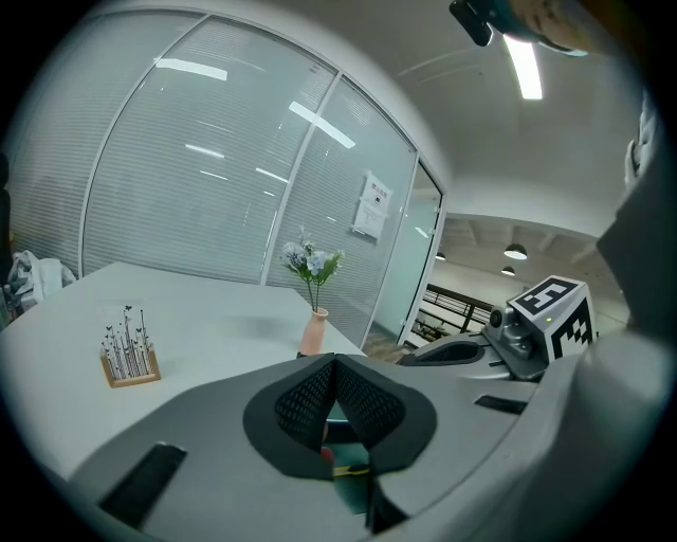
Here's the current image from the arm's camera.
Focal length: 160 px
How far apart are the surface at column 410, row 144 and the surface at column 209, row 320 in real space, point to point?
(1) 6.9 ft
(2) 18.1 ft
(3) 11.2 ft

(1)

I'd like to know which is nearer the camera: the surface at column 432, row 143 or the surface at column 410, row 144.
(1) the surface at column 410, row 144
(2) the surface at column 432, row 143

(1)

How much distance separates the camera from the surface at column 382, row 290?
(1) 5.1 ft
(2) 2.1 ft
(3) 8.1 ft
(4) 3.3 ft

(1)

